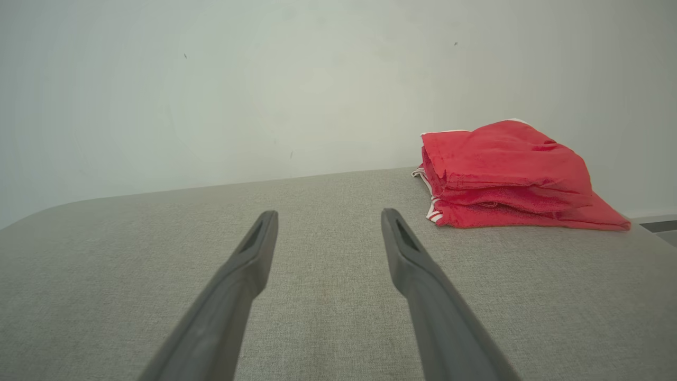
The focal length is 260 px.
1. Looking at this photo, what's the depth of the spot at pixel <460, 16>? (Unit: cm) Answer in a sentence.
The distance between the camera and the spot at pixel <460, 16> comes out to 51.5 centimetres.
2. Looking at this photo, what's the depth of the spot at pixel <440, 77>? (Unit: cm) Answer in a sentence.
The distance between the camera and the spot at pixel <440, 77> comes out to 56.5 centimetres.
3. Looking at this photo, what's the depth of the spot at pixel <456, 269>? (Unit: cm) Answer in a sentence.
The distance between the camera and the spot at pixel <456, 269> comes out to 24.2 centimetres.
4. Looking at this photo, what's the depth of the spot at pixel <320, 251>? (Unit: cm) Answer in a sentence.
The distance between the camera and the spot at pixel <320, 251> comes out to 27.9 centimetres.
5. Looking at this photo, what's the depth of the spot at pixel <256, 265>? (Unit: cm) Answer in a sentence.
The distance between the camera and the spot at pixel <256, 265> comes out to 8.2 centimetres.
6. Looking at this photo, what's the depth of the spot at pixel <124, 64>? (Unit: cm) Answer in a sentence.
The distance between the camera and the spot at pixel <124, 64> comes out to 55.9 centimetres.
